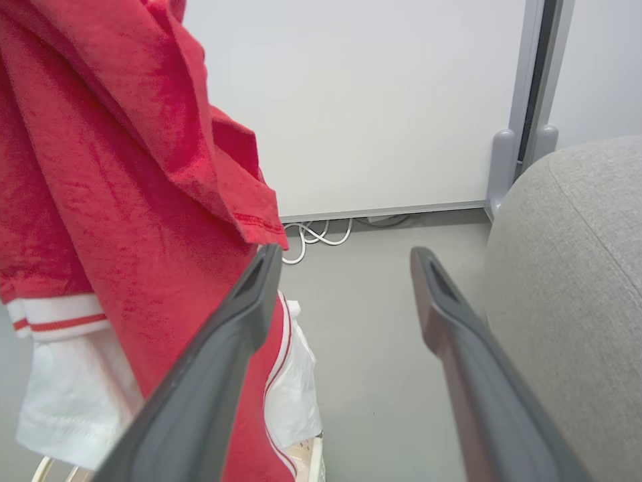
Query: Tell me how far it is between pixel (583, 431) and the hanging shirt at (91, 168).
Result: approx. 31.6 cm
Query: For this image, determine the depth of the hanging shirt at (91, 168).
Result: approx. 12.7 cm
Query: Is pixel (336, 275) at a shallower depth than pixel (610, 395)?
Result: no
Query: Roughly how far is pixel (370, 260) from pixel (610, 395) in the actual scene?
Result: approx. 58.5 cm
